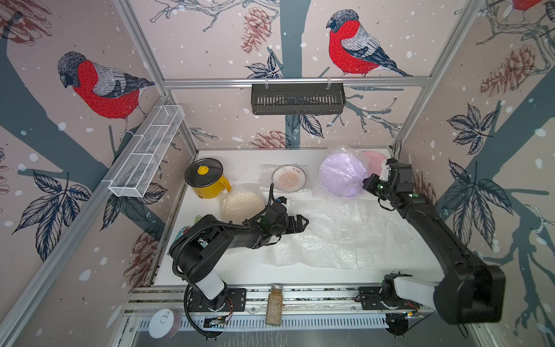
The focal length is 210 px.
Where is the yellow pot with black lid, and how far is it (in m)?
(204, 175), 0.953 m
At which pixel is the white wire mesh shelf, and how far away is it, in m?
(134, 180), 0.707 m
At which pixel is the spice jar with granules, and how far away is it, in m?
(275, 300), 0.705 m
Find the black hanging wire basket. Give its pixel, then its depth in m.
(274, 99), 1.082 m
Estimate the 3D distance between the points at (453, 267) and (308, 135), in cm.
91.2
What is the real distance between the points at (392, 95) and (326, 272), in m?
0.87
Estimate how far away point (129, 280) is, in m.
0.76
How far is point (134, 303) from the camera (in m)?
0.75
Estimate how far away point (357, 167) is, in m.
0.86
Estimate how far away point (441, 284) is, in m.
0.44
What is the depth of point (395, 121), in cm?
113.2
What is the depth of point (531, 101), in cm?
53.6
